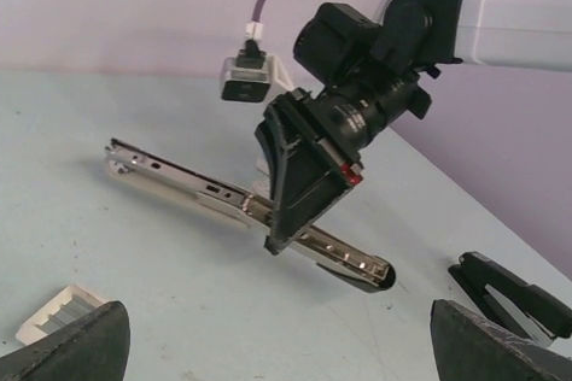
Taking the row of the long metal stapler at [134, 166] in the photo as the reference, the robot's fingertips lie below it.
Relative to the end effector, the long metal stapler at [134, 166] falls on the left.
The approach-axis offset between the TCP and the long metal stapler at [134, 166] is 0.27 metres.
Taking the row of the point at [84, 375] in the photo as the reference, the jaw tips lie above it.
